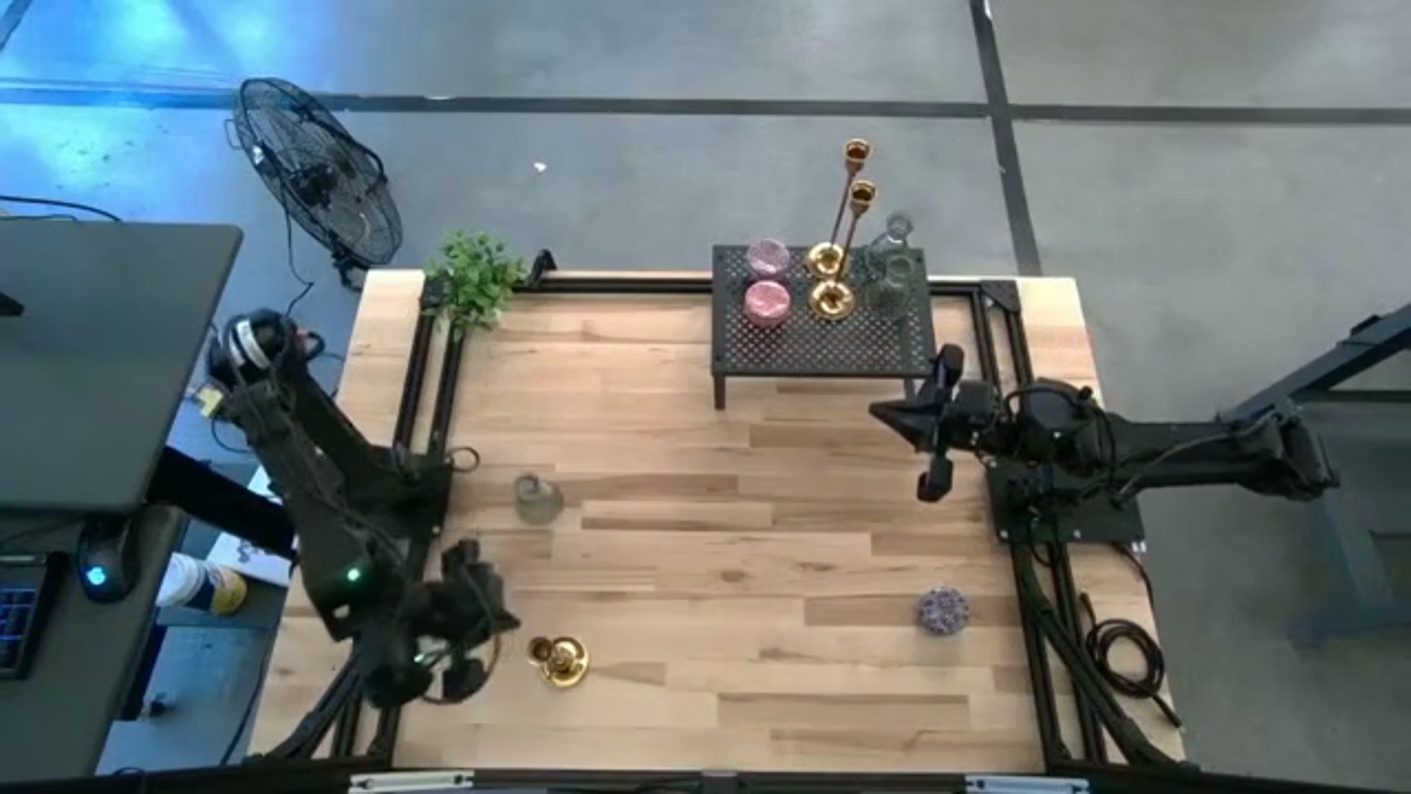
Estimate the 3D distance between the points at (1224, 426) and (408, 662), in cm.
90.5
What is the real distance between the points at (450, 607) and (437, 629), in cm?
3.0
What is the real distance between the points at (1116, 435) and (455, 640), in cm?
79.0
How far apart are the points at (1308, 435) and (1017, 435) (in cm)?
33.8
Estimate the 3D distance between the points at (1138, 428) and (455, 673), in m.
0.817
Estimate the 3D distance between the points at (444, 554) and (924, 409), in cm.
61.0
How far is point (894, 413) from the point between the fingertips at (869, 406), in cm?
3.0
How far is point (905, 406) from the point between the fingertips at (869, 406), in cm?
4.1
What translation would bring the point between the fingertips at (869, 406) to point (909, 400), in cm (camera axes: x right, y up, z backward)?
4.5, 0.8, 1.1
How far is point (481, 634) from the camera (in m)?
0.804
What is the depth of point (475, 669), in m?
0.764
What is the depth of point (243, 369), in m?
0.708
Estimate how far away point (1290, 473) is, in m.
0.776
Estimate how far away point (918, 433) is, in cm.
84.9
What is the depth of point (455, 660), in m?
0.775
